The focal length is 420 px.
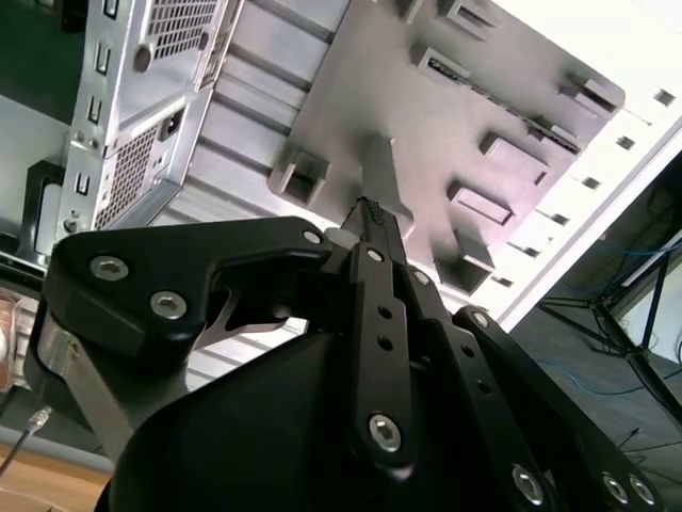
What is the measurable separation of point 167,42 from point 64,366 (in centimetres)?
17.1

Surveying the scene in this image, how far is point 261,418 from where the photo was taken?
0.07m

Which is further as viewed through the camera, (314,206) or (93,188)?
(314,206)

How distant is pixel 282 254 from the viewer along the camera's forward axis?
10.7 cm

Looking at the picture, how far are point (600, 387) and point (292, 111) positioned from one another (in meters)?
1.89

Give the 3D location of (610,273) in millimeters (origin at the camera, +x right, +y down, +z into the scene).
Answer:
(872, 68, 1350)

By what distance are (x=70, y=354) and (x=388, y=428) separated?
0.06m

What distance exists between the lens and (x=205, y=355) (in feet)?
1.61

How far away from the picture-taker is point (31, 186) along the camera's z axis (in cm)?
19.9

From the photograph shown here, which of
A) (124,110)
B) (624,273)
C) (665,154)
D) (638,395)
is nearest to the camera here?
(124,110)

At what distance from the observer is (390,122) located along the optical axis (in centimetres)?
33.5

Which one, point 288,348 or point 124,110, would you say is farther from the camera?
point 124,110

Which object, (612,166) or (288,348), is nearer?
(288,348)

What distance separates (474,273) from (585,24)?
0.21 metres

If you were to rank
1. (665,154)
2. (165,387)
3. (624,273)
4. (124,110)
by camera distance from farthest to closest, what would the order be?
1. (624,273)
2. (665,154)
3. (124,110)
4. (165,387)

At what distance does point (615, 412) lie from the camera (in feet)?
5.87

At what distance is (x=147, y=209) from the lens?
0.32 metres

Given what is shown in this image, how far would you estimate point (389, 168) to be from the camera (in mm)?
286

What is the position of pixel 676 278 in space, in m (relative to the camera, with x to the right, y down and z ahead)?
(1.005, 0.079, 1.246)

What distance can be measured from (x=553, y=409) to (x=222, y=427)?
0.244 feet

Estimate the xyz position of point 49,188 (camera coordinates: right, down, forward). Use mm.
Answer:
(-138, -31, 199)

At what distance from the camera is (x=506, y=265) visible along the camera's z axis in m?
0.41

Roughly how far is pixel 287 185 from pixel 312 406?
0.27 metres
